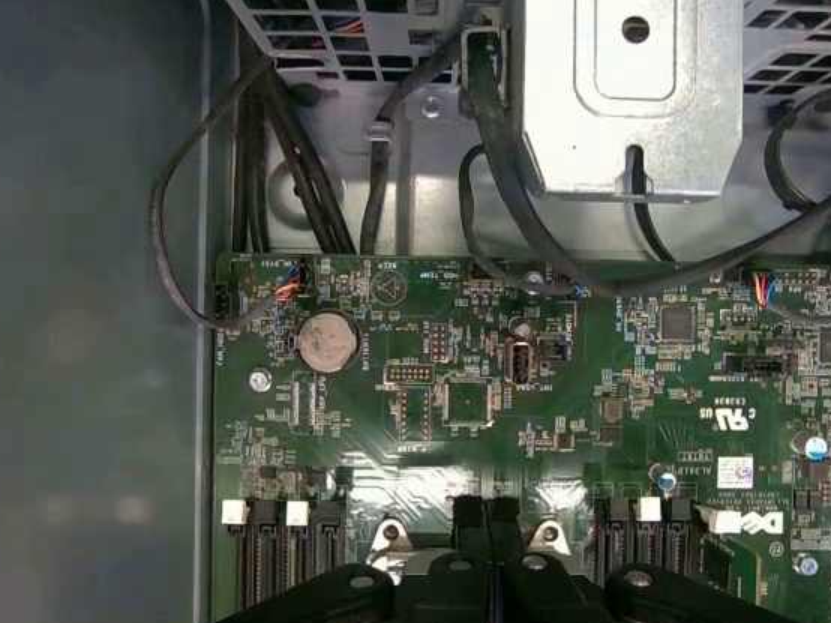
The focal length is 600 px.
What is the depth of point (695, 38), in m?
0.128
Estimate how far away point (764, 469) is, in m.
0.211
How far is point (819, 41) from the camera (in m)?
0.172
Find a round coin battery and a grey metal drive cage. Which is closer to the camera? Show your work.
Round coin battery: at (329, 340), depth: about 20.1 cm
Grey metal drive cage: at (636, 47), depth: about 12.7 cm
Compare the depths: 12.7 < 20.1
Answer: grey metal drive cage
